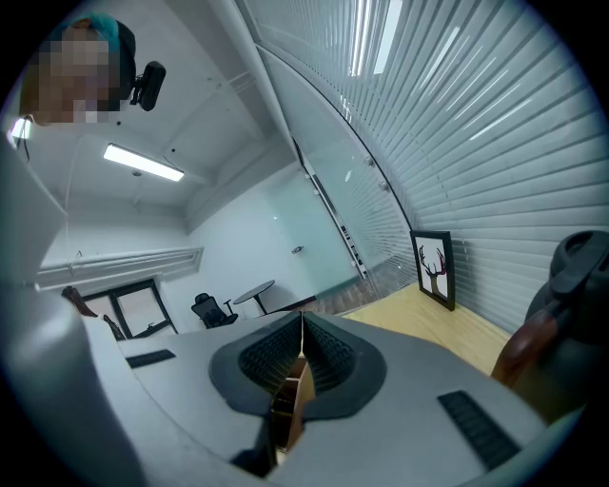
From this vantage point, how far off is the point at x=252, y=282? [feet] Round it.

9 ft

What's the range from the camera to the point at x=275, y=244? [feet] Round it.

9 ft

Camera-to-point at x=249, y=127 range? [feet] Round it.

7 ft

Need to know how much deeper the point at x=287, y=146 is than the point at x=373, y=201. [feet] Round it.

6 ft

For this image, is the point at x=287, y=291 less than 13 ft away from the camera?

Yes

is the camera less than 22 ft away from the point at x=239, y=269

Yes

